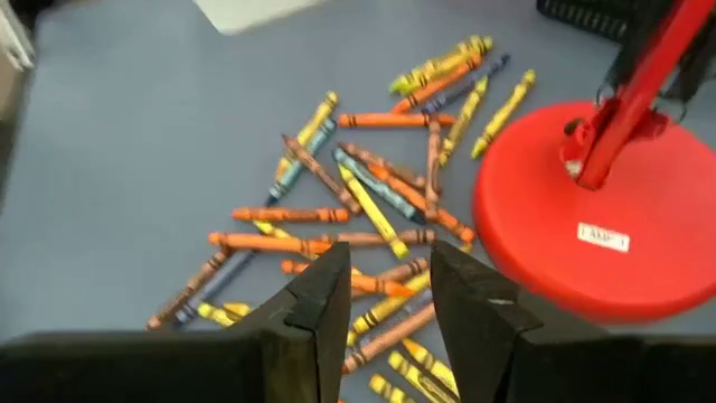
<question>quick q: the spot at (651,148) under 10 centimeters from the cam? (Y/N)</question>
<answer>N</answer>
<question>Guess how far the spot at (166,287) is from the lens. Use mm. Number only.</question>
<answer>263</answer>
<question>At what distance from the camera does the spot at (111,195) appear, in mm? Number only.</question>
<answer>308</answer>
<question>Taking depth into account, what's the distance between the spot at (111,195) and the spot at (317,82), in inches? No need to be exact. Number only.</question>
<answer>8</answer>
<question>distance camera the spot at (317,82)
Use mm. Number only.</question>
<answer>328</answer>
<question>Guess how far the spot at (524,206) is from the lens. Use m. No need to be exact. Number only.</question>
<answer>0.22</answer>
